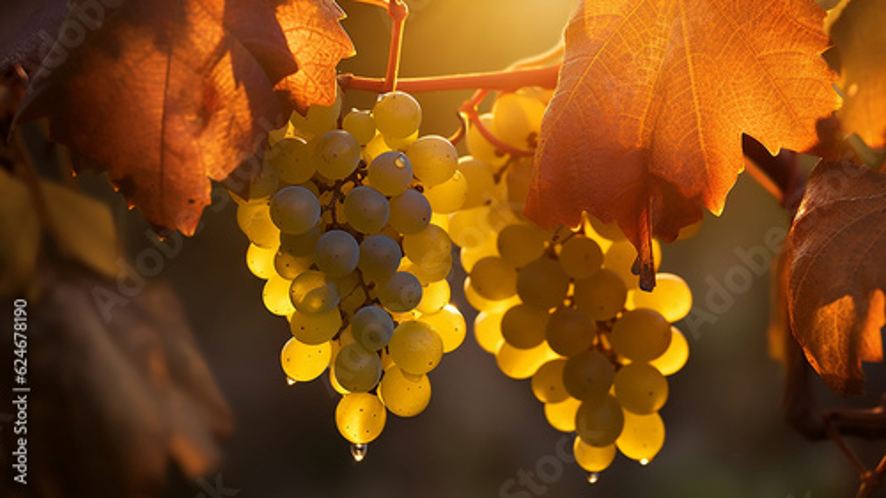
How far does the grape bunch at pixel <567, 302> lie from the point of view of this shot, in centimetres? 38.5 cm
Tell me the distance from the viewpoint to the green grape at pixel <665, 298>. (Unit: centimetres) 38.4 cm
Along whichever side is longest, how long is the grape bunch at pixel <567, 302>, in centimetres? 11.8 cm
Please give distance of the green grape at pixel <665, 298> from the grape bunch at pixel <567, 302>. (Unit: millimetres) 31 mm
